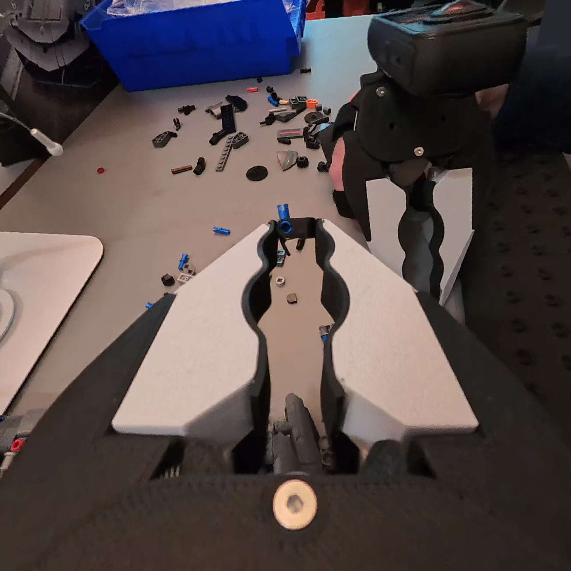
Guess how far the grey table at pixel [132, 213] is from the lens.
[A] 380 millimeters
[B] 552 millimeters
A
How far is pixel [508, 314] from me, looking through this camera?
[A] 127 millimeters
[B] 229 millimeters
B
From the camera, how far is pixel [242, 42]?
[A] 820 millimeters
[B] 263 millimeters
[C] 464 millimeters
C
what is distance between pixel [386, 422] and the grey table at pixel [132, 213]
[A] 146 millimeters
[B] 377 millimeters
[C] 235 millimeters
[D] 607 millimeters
B
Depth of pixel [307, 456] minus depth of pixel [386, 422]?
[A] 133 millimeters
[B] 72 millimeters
A
